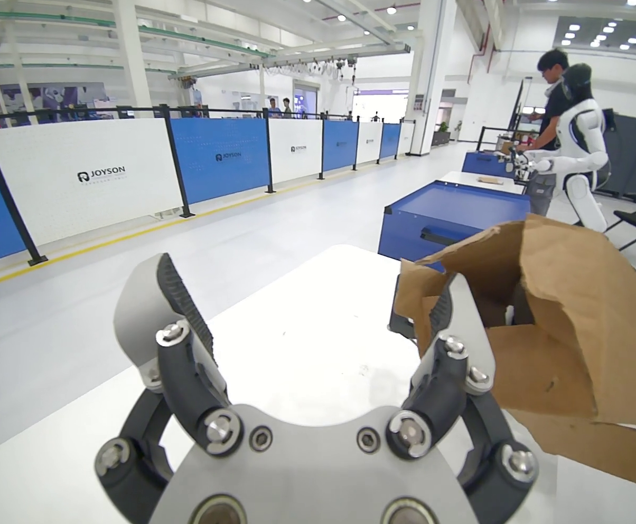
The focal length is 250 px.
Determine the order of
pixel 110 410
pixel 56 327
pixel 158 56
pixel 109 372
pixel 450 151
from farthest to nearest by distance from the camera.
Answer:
pixel 450 151, pixel 158 56, pixel 56 327, pixel 109 372, pixel 110 410

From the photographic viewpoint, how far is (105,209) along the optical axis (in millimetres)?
2316

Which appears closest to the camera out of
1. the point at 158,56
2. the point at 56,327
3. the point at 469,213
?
the point at 469,213

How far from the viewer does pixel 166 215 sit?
2922 mm

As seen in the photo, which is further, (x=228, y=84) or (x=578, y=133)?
(x=228, y=84)

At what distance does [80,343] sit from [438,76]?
23.303ft

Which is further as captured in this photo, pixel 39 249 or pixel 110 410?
pixel 39 249

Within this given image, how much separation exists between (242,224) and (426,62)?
17.973 ft

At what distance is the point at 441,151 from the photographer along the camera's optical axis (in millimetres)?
6448

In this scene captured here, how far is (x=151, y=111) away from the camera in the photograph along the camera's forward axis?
2.388 metres

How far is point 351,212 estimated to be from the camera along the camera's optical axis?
323.3cm

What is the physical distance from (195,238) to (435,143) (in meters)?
6.752

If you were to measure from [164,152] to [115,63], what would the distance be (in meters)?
3.993

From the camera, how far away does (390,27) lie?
5.415 metres

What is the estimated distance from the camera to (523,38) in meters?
5.502

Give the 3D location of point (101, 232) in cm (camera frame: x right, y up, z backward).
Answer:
(-221.3, 30.4, -246.4)

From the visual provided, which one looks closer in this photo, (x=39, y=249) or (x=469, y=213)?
(x=469, y=213)

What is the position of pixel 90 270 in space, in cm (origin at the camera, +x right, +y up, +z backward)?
(-177.9, -6.9, -186.6)

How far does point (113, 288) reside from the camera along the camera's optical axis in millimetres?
1701

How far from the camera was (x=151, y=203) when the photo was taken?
2635 mm

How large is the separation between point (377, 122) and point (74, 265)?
18.972ft

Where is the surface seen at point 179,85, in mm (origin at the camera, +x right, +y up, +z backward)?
(-3057, 3908, -5370)

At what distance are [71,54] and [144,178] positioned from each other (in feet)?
14.296
